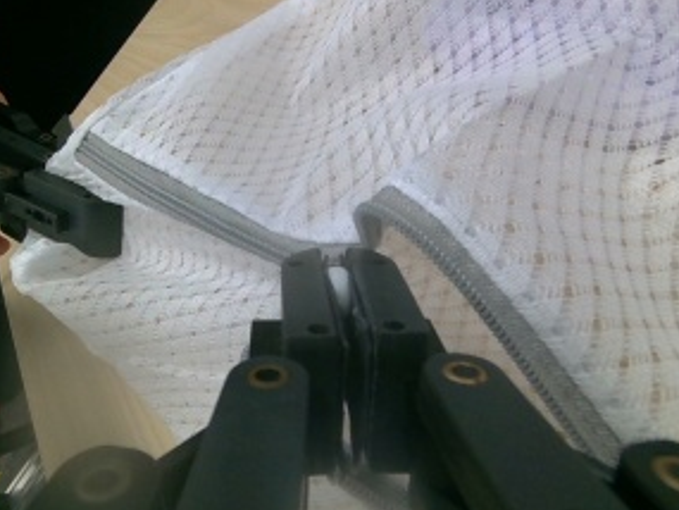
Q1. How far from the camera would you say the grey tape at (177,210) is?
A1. I'd say 15.7 cm.

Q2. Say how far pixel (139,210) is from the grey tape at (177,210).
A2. Just about 1.8 cm.

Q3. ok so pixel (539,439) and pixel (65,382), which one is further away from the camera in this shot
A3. Pixel (65,382) lies farther out.

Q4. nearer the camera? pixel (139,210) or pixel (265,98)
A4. It's pixel (139,210).

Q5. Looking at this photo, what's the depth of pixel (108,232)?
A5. About 16.8 cm.

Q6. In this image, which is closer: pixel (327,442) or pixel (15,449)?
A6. Going with pixel (327,442).

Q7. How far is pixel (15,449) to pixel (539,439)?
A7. Around 156.7 cm, point to point.

